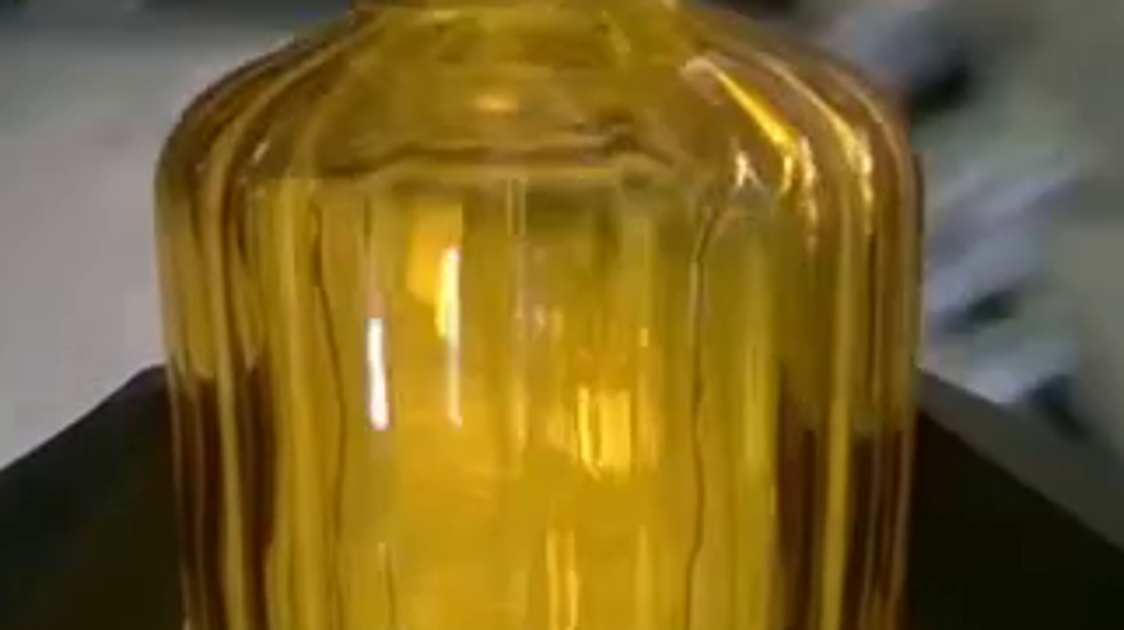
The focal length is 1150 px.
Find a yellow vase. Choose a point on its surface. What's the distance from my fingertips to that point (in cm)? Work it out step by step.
Where the fingertips would meet: at (511, 449), depth ≈ 10.9 cm
Yellow vase: at (540, 201), depth ≈ 8.3 cm
Forward = object depth - fingertip depth = 8.3 - 10.9 = -2.6 cm
Right of the fingertips ≈ 0.0 cm
Down from the fingertips ≈ -2.2 cm
Straight-line distance = √(forward² + right² + down²) = √((-2.6)² + 0.0² + (-2.2)²) = 3.4 cm
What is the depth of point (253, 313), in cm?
8.9
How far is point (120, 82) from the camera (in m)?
0.483
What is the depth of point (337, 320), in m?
0.086
